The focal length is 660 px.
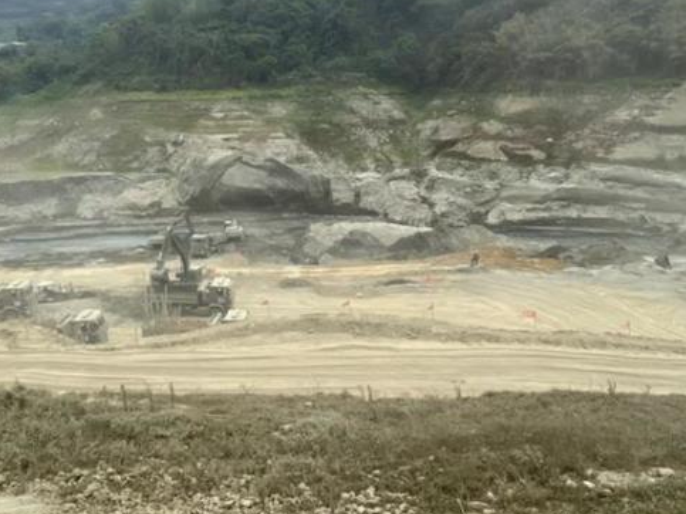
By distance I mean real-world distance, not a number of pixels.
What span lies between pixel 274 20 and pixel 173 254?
41.6 m

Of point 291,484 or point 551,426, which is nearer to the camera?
point 291,484

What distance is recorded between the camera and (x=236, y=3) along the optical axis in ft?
227

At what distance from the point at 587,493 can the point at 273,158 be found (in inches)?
1470

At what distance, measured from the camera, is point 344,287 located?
27855 mm

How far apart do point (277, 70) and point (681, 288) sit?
42900mm

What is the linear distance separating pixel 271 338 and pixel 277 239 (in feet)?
56.1

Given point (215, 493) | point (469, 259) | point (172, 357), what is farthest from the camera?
point (469, 259)

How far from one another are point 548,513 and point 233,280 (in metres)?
21.8

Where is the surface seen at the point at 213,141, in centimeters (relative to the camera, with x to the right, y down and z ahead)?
(-969, -870, 4807)

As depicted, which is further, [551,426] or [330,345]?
[330,345]

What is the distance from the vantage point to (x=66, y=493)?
9071 mm

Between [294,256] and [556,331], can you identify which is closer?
[556,331]

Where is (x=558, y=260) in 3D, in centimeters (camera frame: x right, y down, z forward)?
(991, 3, 3131)

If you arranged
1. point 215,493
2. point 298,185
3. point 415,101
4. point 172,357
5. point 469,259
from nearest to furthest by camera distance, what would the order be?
point 215,493 < point 172,357 < point 469,259 < point 298,185 < point 415,101

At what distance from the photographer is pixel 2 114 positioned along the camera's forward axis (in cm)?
5484

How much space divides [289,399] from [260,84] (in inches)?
1919

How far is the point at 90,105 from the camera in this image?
177 ft

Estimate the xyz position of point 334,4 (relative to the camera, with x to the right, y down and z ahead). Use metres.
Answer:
(-0.96, -26.66, 67.03)

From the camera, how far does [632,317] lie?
2410 centimetres

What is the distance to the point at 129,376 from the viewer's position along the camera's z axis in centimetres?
1667

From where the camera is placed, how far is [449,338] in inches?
805

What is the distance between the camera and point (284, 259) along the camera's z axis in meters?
33.8
